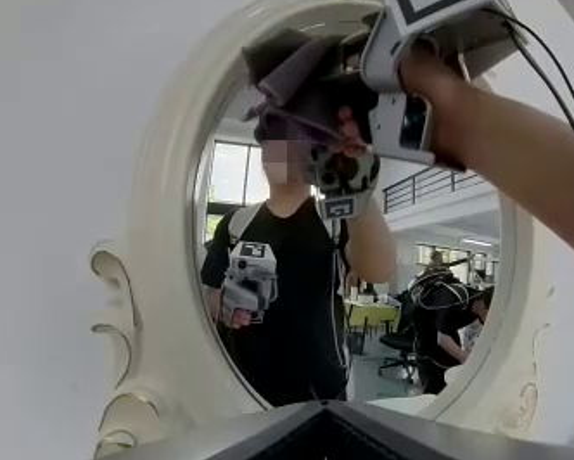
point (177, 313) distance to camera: 21cm
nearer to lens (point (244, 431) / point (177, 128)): Point (244, 431)
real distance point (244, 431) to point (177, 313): 15cm
